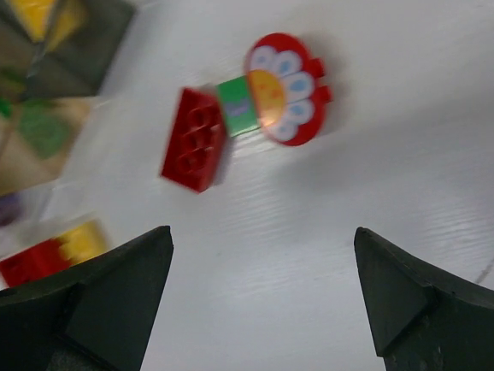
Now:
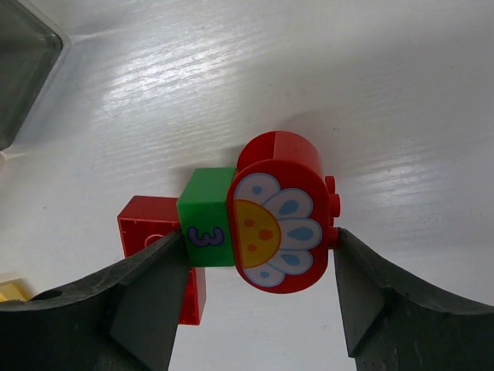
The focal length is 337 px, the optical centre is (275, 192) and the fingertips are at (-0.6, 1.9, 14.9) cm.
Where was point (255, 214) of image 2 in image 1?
[265, 78]
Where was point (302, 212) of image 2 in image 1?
[294, 67]
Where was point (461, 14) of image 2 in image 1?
out of view
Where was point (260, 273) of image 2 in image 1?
[278, 128]
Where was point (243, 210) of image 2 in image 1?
[256, 78]
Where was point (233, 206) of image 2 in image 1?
[250, 76]
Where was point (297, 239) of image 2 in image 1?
[297, 91]
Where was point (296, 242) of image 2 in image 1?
[296, 94]
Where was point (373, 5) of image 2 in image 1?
out of view
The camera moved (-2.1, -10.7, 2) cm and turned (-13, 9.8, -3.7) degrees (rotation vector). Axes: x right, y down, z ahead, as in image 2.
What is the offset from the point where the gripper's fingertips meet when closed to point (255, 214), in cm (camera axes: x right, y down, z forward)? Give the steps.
Match in image 1: (265, 78)
Lens distortion: small
Without the rotation = (265, 78) rotated by (13, -9.8, 3.7) degrees = (213, -22)
Parallax in y = -22 - 214 = -236 px
Pixels from centre = -22 - 192 = -214 px
Depth = (focal length * move down - pixels from centre * move ahead) / parallax = (337 * (-10.7) - (-214) * 2) / (-236) = (-3605.9 - (-428)) / (-236) = -3177.9 / (-236) = 13.5 cm
Right of the camera = (x - centre x) * depth / focal length = (255 - 275) * 13.5 / 337 = -0.8 cm
Down from the camera = (y - centre y) * depth / focal length = (214 - 192) * 13.5 / 337 = 0.9 cm
Offset = (right, down, depth) - fingertips = (-0.8, 0.9, 13.5) - (-0.6, 1.9, 14.9) = (-0.2, -1.0, -1.4) cm
If I closed now, would that point be between the fingertips? maybe
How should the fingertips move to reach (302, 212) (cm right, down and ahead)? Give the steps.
Match in image 1: (294, 67)
Lens distortion: small
Without the rotation = (294, 67) rotated by (13, -9.8, 3.7) degrees = (247, -31)
Parallax in y = -31 - 212 = -243 px
Pixels from centre = -31 - 192 = -223 px
Depth = (focal length * move down - pixels from centre * move ahead) / parallax = (337 * (-10.7) - (-223) * 2) / (-243) = (-3605.9 - (-446)) / (-243) = -3159.9 / (-243) = 13.0 cm
Right of the camera = (x - centre x) * depth / focal length = (302 - 275) * 13.0 / 337 = 1.0 cm
Down from the camera = (y - centre y) * depth / focal length = (212 - 192) * 13.0 / 337 = 0.8 cm
Offset = (right, down, depth) - fingertips = (1.0, 0.8, 13.0) - (-0.6, 1.9, 14.9) = (1.6, -1.1, -1.9) cm
If I closed now, would that point be between the fingertips? no
